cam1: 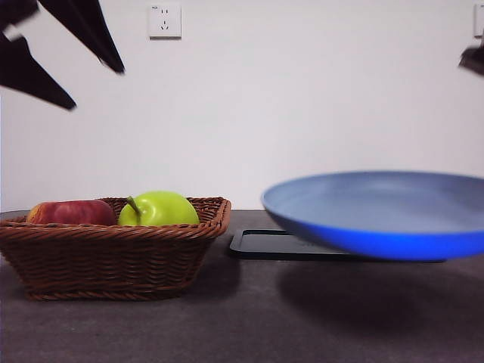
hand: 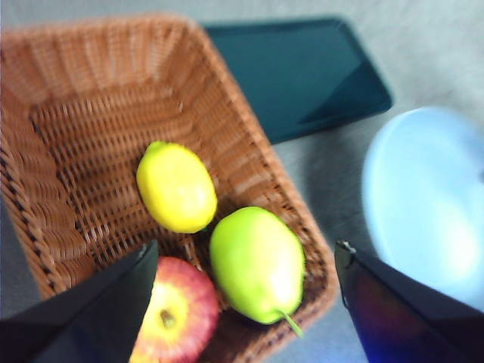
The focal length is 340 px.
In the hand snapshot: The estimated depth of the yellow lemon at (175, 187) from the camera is 25.4 cm.
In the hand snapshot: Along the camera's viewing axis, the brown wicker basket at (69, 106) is 30.1 cm out.
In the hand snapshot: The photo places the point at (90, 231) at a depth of 26.8 cm.
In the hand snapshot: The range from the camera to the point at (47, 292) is 20.4 cm.
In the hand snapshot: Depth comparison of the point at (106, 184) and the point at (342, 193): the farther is the point at (342, 193).
